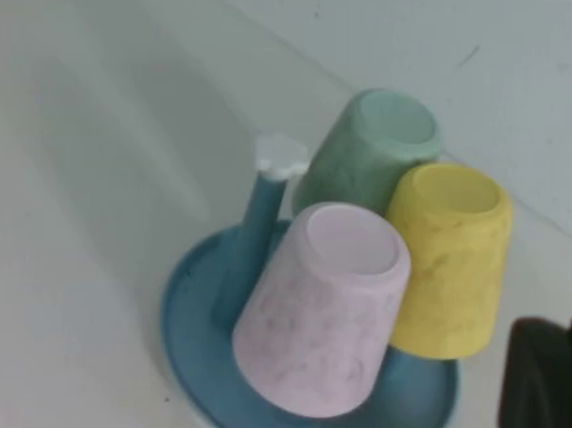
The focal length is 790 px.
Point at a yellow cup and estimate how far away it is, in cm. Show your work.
Pixel: (448, 208)
Edge pixels: (449, 164), (449, 358)
Size in the image = 358 − 164 = 194 px
True size ≈ 10.1 cm
Distance = focal length × true size ÷ size in the image = 790 × 10.1 ÷ 194 = 41.1 cm
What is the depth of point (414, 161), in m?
0.421
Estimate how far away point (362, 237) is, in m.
0.351
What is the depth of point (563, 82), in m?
0.588
